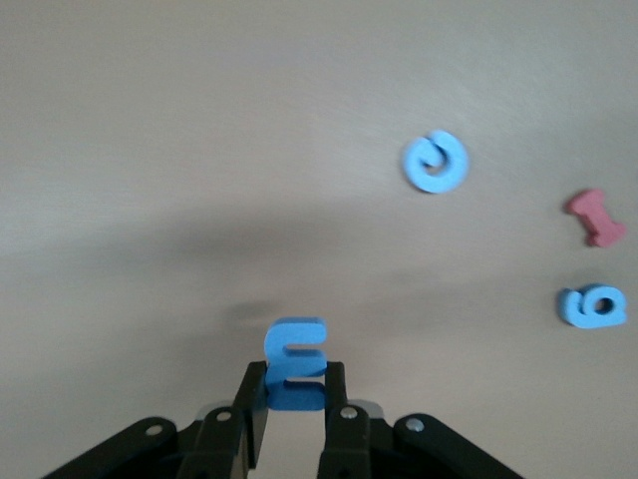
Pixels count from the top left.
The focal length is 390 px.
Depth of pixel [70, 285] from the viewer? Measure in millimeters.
214
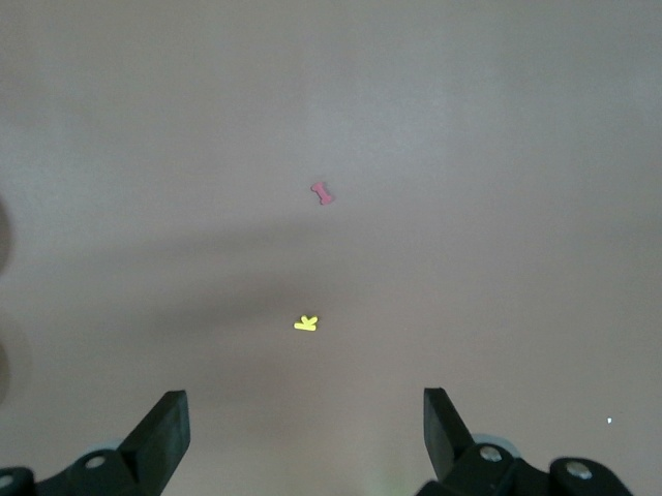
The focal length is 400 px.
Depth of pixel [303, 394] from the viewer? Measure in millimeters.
639
